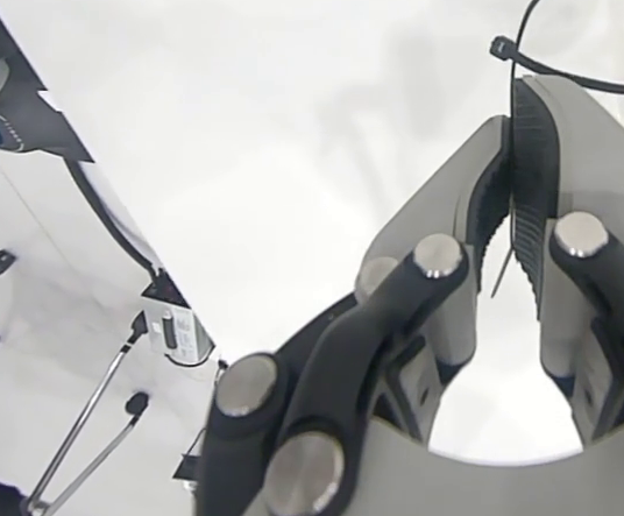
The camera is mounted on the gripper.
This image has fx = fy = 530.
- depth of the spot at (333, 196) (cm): 21.6
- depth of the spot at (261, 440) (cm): 8.0
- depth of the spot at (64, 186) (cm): 148.2
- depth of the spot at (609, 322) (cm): 7.1
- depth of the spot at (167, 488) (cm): 266.1
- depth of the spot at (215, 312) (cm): 30.6
